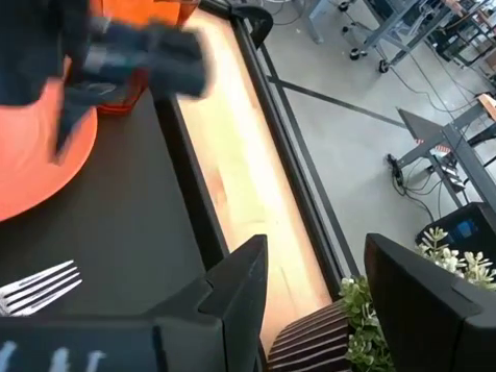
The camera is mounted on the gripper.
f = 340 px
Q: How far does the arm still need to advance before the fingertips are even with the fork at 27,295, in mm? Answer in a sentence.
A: Counting only the direction the gripper points, the fork at 27,295 is ahead of the jaw tips by 102 mm.
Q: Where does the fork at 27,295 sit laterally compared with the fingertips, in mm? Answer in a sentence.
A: Measured sideways from the fingers, the position of the fork at 27,295 is 196 mm to the left.
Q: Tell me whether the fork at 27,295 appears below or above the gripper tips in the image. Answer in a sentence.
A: The fork at 27,295 appears below the gripper tips in the image.
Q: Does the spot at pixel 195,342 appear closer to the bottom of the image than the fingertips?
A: Yes.
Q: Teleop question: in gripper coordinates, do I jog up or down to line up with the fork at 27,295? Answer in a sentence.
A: In the end effector's frame, the vertical direction toward the fork at 27,295 is down.
